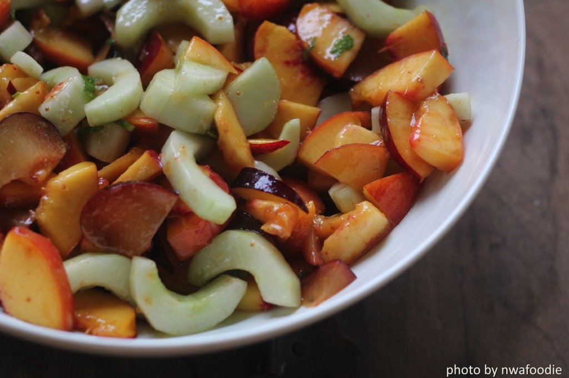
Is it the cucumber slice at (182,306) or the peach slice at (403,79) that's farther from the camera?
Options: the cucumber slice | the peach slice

the peach slice

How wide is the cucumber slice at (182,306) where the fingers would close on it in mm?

14 mm

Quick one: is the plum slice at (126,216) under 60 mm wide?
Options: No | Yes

Yes

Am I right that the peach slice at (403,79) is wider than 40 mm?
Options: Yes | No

No

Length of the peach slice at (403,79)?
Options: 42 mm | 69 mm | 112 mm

42 mm

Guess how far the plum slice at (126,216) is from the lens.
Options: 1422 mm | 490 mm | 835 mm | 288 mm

288 mm

